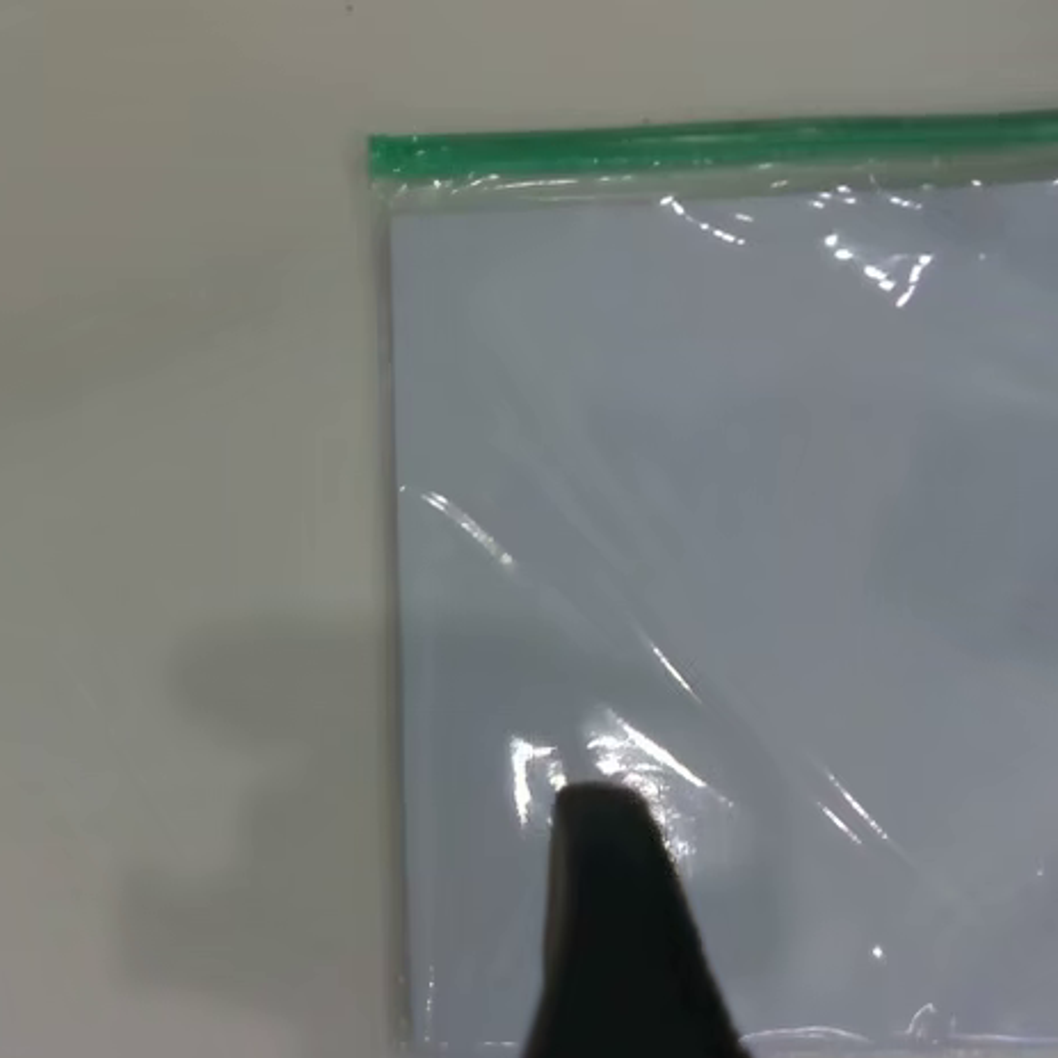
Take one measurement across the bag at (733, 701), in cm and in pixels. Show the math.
Actual size ≈ 23.4 cm
Endpoints: (717, 125), (743, 1027)
Size in pixels = √((743 − 717)² + (1027 − 125)²) = 902 px
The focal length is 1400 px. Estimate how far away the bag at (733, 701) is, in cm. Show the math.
Depth = focal length × actual size / size in pixels = 1400 × 23.4 / 902 = 36.3 cm
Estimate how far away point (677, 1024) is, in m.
0.088
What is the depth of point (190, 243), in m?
0.386
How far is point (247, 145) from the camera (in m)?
0.389
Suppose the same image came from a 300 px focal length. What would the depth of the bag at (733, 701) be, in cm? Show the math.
Depth = focal length × actual size / size in pixels = 300 × 23.4 / 902 = 7.8 cm
